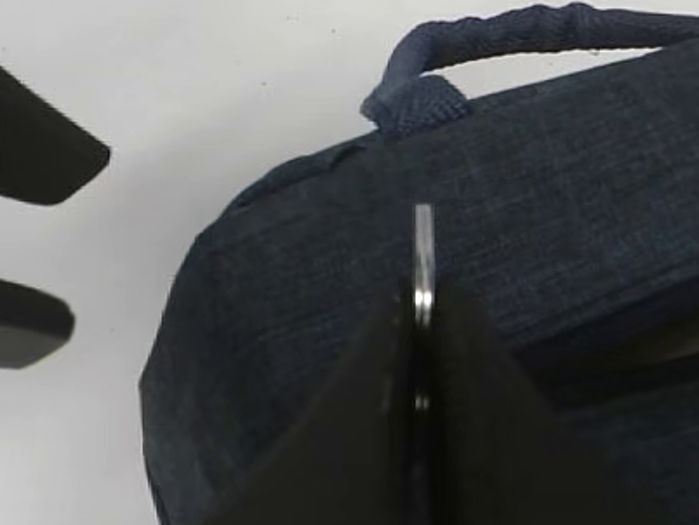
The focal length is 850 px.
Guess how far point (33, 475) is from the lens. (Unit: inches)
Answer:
12.8 in from the camera.
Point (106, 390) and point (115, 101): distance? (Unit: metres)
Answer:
0.142 m
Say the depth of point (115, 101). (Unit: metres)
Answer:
Roughly 0.409 m from the viewpoint.
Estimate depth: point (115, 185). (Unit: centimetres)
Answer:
38.6 cm.
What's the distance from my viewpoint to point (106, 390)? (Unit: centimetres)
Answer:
About 34.1 cm.
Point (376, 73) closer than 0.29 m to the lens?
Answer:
no
